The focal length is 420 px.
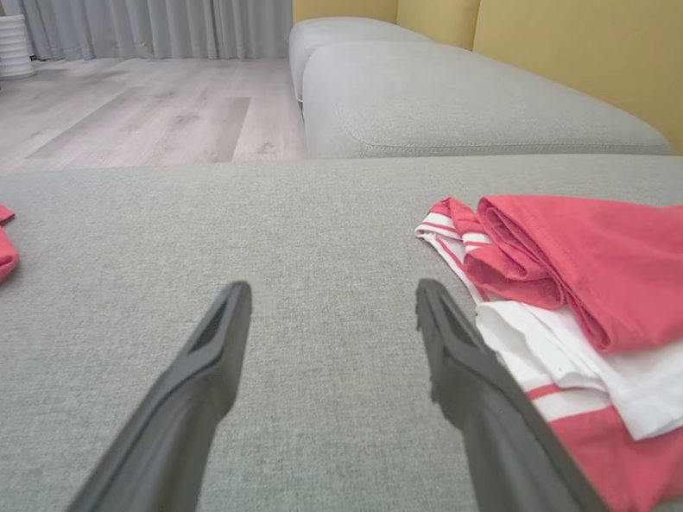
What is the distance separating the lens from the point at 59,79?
8.547 feet

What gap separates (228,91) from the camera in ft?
7.721

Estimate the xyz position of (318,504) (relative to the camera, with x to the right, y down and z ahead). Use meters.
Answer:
(-0.008, 0.088, 0.147)

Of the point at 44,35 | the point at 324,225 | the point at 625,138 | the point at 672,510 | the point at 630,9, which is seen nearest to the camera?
the point at 672,510

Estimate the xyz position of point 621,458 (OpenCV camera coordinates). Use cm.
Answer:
(10.2, 7.3, 15.2)

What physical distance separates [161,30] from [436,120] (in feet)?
10.971

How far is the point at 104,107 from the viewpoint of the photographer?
202.5 cm

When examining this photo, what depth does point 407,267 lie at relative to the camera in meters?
0.253

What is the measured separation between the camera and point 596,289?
0.623 ft

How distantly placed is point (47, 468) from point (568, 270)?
0.230 metres

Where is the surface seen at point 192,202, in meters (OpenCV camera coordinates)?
(-0.117, -0.042, 0.328)

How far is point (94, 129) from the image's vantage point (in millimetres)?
1713

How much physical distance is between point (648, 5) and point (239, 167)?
849mm

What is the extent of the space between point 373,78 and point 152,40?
310.3cm

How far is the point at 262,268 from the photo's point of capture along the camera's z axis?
25.0 cm

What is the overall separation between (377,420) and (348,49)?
4.120 feet

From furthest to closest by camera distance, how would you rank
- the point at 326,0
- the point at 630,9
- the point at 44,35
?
the point at 44,35 > the point at 326,0 > the point at 630,9

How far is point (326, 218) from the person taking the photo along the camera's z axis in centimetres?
30.2

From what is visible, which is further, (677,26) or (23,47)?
(23,47)

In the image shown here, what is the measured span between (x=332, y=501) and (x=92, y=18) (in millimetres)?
3965

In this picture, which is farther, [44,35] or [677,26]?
[44,35]

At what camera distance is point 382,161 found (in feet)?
1.392

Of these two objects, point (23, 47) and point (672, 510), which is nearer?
point (672, 510)
